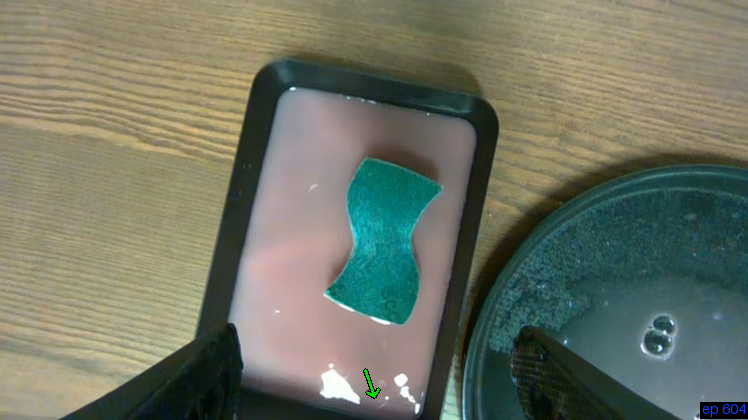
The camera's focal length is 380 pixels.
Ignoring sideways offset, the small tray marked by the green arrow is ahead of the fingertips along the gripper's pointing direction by 0.140 m.
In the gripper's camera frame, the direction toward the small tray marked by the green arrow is down.
